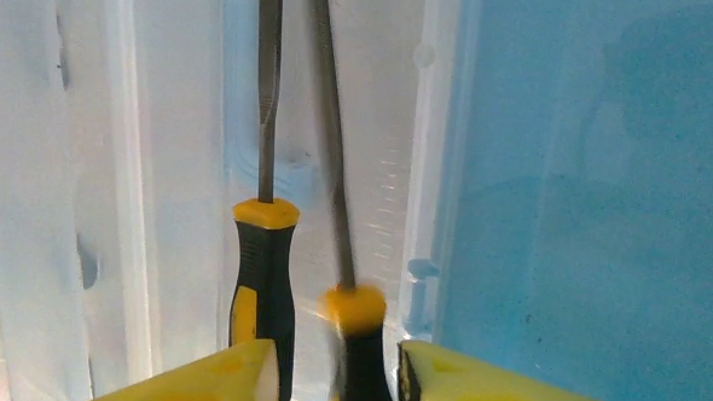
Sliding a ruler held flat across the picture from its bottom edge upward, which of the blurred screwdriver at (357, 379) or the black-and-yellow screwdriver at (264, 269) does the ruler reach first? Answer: the blurred screwdriver
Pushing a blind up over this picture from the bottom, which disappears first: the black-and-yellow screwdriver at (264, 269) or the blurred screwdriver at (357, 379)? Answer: the blurred screwdriver
